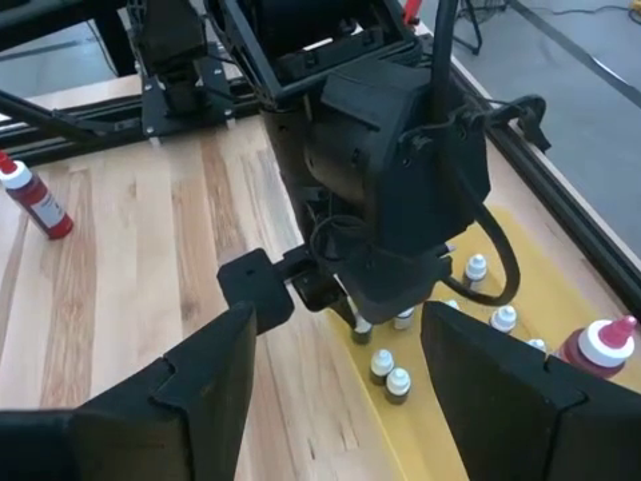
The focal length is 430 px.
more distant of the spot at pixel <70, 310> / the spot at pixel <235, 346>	spot at pixel <70, 310>
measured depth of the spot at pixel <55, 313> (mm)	427
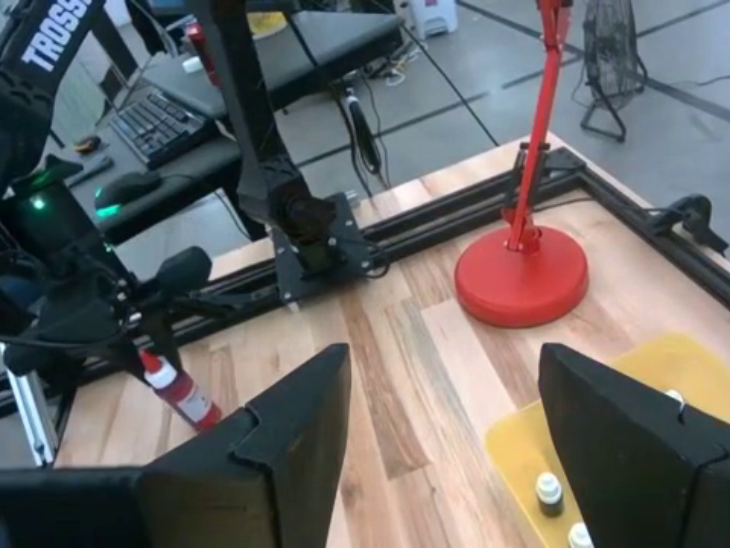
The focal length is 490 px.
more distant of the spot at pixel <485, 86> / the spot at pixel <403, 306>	spot at pixel <485, 86>
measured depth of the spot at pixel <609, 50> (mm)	2379
